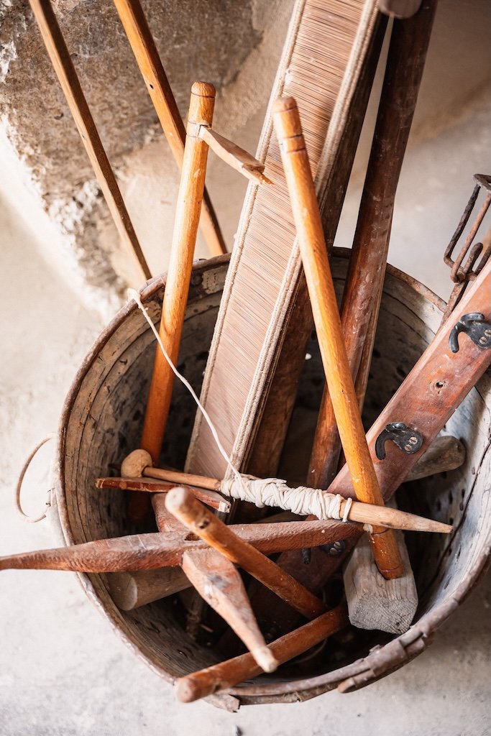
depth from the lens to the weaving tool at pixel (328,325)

About 62.5 cm

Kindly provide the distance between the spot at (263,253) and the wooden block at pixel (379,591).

About 27.6 cm

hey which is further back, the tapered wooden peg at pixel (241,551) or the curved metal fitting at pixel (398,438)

The curved metal fitting

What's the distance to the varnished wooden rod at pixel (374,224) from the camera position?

About 71.3 cm

